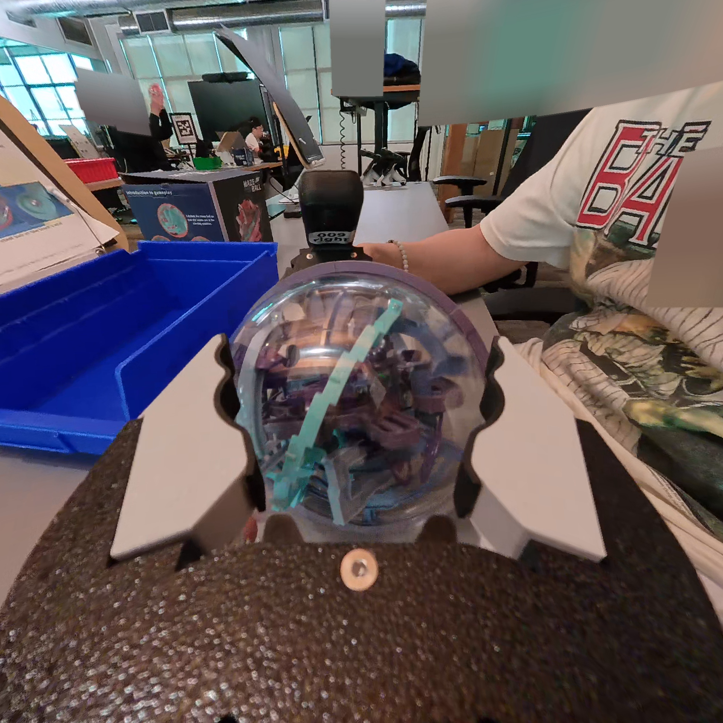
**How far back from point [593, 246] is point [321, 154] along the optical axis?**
Point [321, 154] is 40.6 inches farther back.

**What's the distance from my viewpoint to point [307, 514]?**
6.2 inches or so.

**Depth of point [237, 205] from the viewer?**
The depth is 21.4 inches.

